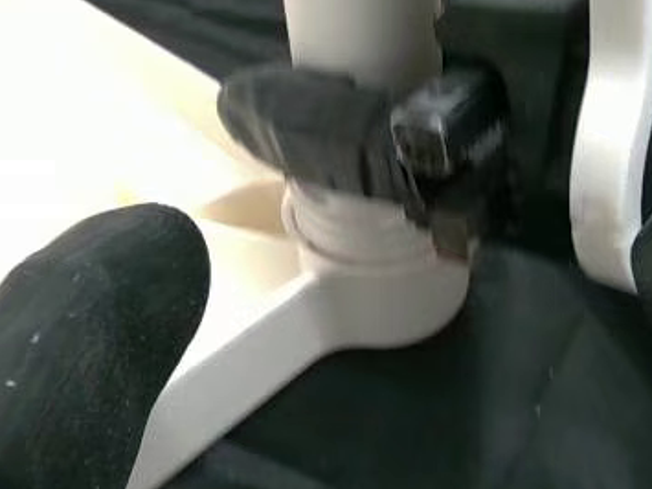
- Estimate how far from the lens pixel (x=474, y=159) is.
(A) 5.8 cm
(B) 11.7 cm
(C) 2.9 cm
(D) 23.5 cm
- (B)
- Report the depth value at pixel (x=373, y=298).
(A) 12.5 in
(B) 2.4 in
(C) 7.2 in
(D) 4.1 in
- (C)
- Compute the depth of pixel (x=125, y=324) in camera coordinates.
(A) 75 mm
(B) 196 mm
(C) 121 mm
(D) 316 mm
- (A)
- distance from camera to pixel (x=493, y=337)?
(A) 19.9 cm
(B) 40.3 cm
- (A)
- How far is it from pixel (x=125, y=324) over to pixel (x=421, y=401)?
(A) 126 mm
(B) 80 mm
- (A)
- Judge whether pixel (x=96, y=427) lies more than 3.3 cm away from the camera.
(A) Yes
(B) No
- (A)
